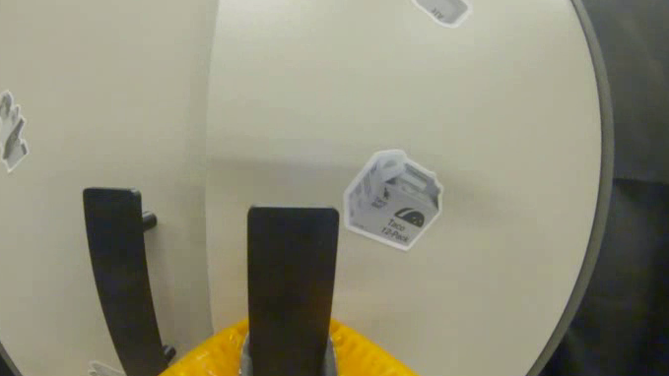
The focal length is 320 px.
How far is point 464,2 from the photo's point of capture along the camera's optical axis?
14.0 cm

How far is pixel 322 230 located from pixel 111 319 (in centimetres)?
12.0

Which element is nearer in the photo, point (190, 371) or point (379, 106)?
point (190, 371)

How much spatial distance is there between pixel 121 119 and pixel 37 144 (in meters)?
0.069

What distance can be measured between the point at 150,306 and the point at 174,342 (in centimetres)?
6.1

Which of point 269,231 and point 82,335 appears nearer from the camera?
point 269,231

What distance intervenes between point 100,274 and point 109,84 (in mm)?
115

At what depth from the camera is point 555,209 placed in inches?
6.41

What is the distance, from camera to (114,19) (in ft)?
0.416

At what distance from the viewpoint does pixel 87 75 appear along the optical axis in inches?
5.07

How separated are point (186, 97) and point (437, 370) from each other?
0.240 meters

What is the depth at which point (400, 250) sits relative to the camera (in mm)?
153

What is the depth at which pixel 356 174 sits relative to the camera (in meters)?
0.145

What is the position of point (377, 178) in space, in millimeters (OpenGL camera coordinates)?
(20, 5, -146)

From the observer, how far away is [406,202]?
150mm

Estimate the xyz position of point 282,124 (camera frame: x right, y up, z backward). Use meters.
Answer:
(-0.023, 0.032, -0.137)

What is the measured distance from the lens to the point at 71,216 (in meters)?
0.137

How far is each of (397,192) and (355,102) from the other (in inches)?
2.01

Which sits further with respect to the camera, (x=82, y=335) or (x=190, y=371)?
(x=82, y=335)

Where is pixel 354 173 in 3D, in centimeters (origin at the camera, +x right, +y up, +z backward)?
(0.9, 0.7, -14.5)

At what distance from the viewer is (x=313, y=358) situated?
0.347ft
